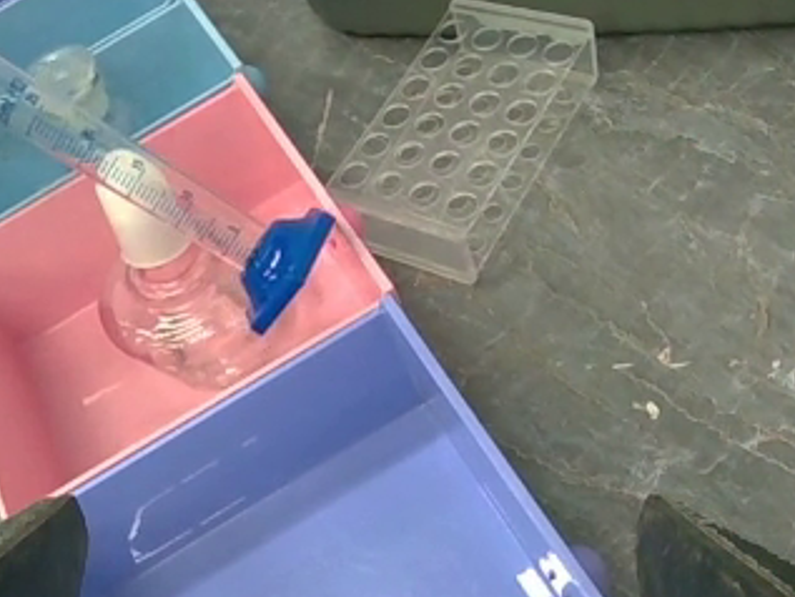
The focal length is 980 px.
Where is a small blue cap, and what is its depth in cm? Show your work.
Position in the image: (284, 257)
Edge pixels: (251, 310), (314, 211)
Apparent size = sqrt((314 - 251)^2 + (310 - 211)^2) = 117 px
Physical size ≈ 4.2 cm
Distance from the camera = focal length * physical size / apparent size = 980 * 4.2 / 117 = 35.2 cm
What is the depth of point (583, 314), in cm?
41.9
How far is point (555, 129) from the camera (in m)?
0.465
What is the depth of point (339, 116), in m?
0.517
